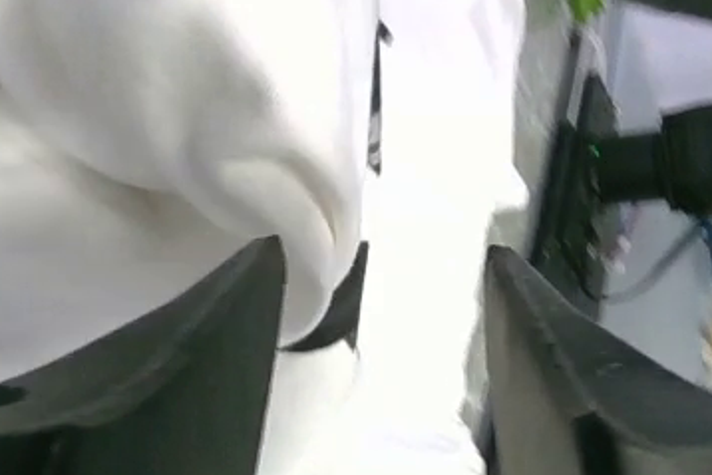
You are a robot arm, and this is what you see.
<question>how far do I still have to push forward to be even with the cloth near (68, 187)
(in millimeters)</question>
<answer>around 51 millimeters</answer>
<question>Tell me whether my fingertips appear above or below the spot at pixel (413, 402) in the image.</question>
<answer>above</answer>
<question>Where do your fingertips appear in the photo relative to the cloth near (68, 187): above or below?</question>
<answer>below</answer>
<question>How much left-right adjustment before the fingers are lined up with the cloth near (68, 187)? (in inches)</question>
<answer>left 3.6 inches</answer>
